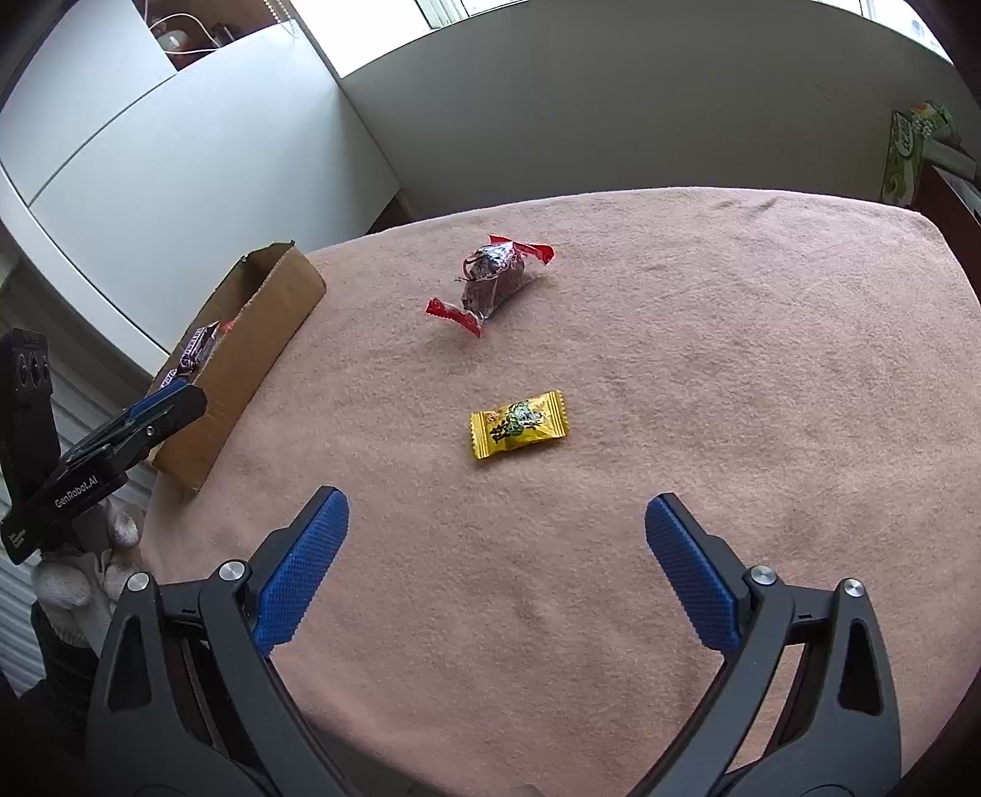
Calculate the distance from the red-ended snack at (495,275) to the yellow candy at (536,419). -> They're about 9.3 centimetres apart.
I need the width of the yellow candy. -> Looks like 2.2 centimetres.
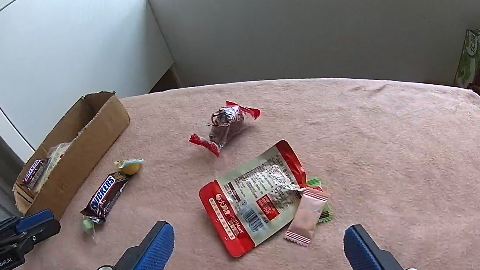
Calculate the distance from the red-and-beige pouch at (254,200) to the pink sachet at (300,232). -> They're about 4.9 centimetres apart.
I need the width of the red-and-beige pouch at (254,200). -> Looks like 9.7 centimetres.
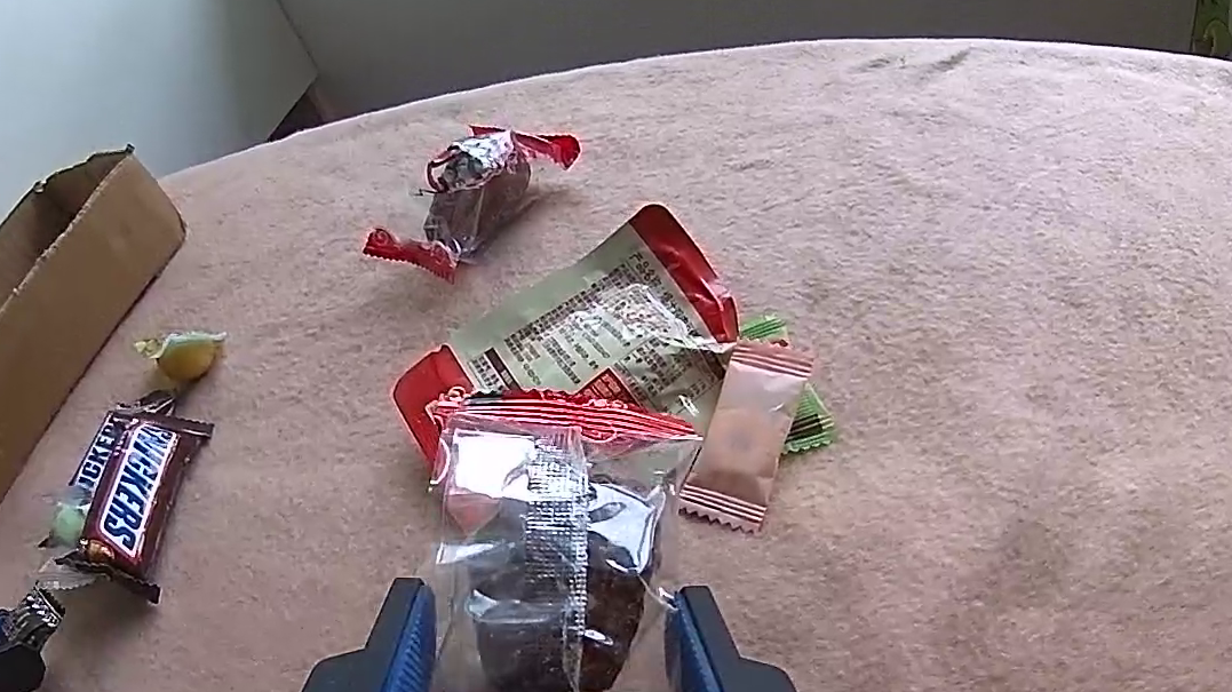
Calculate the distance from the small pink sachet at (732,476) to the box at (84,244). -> They're about 32.8 centimetres apart.
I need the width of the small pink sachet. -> Looks like 1.9 centimetres.
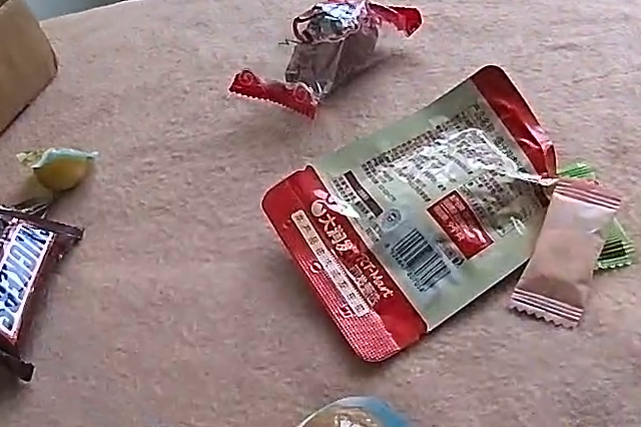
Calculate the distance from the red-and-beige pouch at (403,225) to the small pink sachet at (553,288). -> They're about 5.1 centimetres apart.
